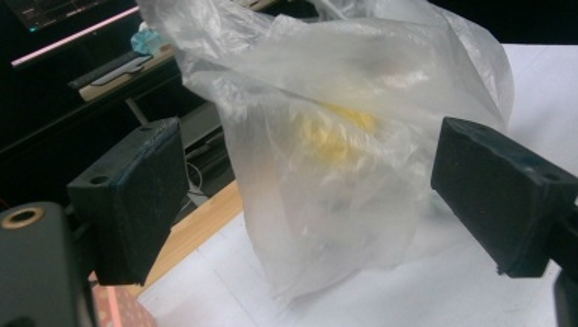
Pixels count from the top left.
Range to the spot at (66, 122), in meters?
0.870 meters

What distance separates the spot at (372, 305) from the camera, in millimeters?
256 millimeters

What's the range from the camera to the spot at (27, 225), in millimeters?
61 millimeters

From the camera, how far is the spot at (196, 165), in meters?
1.974 meters

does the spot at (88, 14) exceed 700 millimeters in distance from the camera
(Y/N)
Y

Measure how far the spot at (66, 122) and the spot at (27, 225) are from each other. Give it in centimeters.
98.1 centimeters

